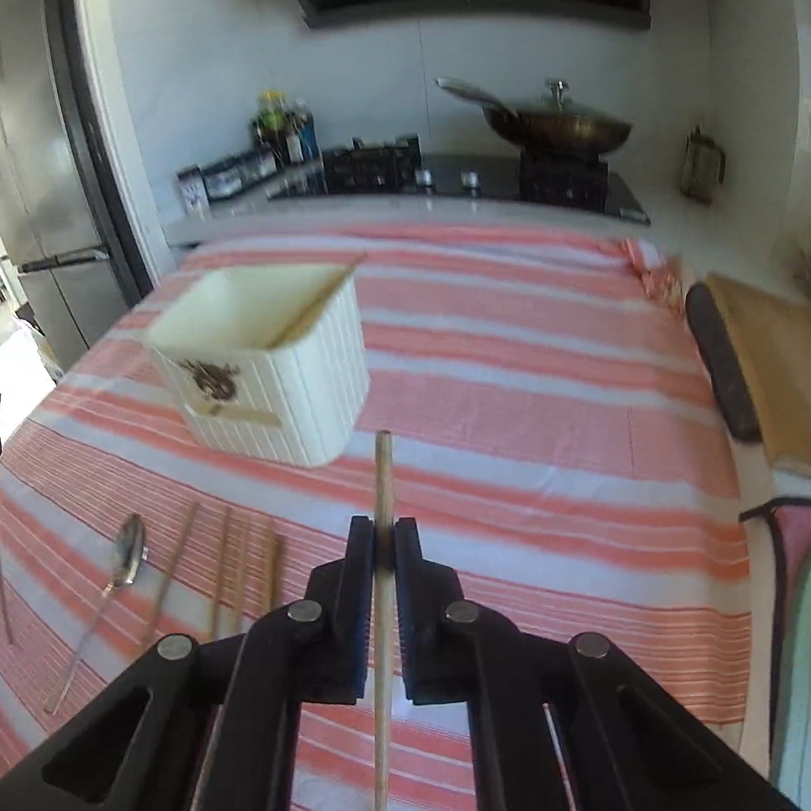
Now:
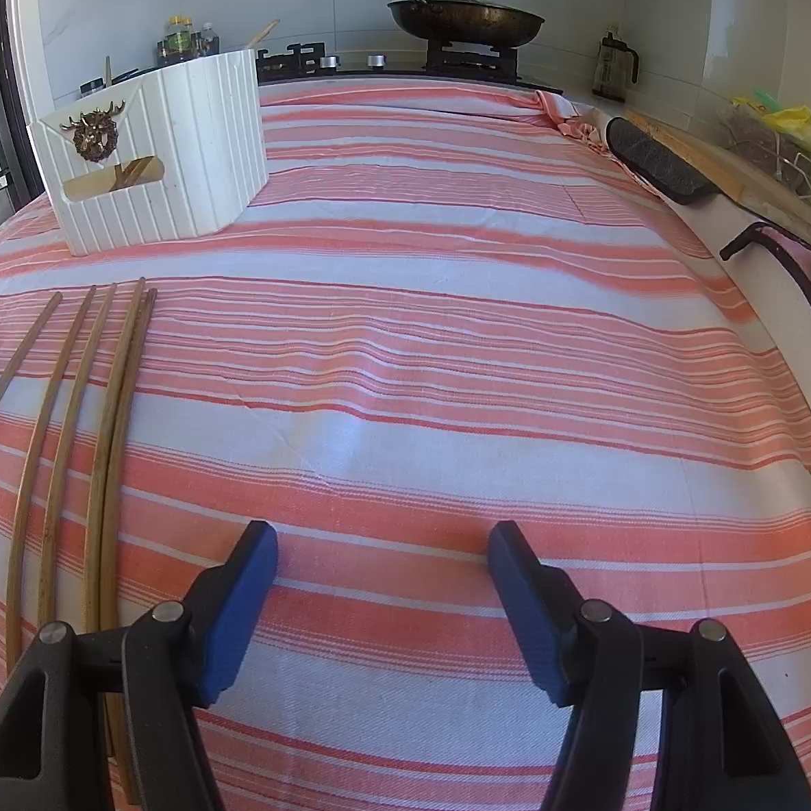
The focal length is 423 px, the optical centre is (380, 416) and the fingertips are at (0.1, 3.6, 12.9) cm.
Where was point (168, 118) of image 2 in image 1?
[281, 390]
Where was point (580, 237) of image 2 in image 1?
[622, 498]
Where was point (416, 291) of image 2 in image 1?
[474, 574]
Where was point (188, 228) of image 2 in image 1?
[302, 459]
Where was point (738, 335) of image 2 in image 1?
[717, 609]
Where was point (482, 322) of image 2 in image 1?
[513, 611]
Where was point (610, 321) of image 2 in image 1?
[611, 607]
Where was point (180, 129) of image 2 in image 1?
[293, 396]
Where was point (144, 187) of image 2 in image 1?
[264, 427]
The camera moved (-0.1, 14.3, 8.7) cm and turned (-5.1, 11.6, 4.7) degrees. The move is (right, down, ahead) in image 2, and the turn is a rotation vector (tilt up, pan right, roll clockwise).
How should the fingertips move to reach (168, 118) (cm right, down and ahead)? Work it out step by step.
Same point in image 1: (281, 390)
Lens distortion: too large to triangulate
Depth by eye ≈ 18.1 cm
Right of the camera ≈ -12.7 cm
Down from the camera ≈ -17.8 cm
From the fingertips = (right, down, depth) − fingertips = (-12.7, -17.8, 18.1) − (0.1, 3.6, 12.9) = (-12.8, -21.4, 5.2) cm
Is that point where the fingertips would close? no
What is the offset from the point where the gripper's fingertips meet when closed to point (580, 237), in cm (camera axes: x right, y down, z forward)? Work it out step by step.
Same point in image 1: (622, 498)
Lens distortion: too large to triangulate
Depth by eye ≈ 23.7 cm
Right of the camera ≈ 13.2 cm
Down from the camera ≈ -11.8 cm
From the fingertips = (right, down, depth) − fingertips = (13.2, -11.8, 23.7) − (0.1, 3.6, 12.9) = (13.1, -15.4, 10.8) cm
Is that point where the fingertips would close? no
